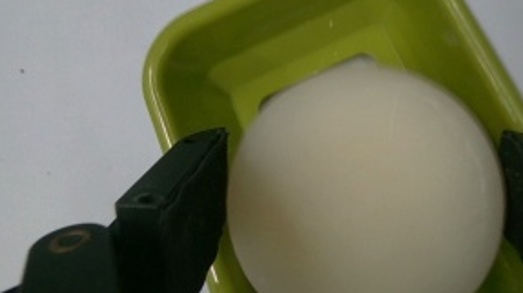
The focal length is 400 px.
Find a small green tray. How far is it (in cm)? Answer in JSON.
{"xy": [363, 0], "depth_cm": 12.9}
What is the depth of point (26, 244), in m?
0.147
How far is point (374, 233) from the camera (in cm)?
7.1
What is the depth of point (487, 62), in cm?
10.3
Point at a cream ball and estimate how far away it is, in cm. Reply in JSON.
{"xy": [367, 193], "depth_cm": 7.2}
